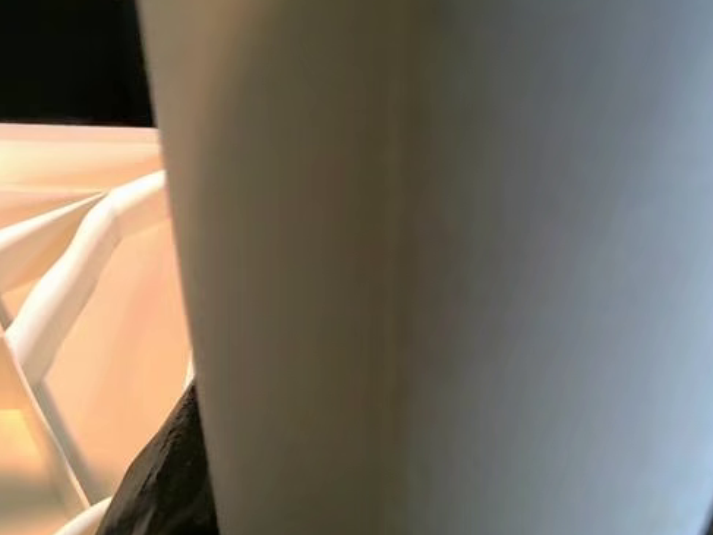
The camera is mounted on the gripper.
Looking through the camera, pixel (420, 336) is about 2.0 inches away.
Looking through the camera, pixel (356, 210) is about 1.9 inches away.
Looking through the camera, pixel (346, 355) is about 2.1 inches away.
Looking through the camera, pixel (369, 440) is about 2.2 inches away.
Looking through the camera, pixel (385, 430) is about 2.1 inches away.
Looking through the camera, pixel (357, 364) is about 2.1 inches away.
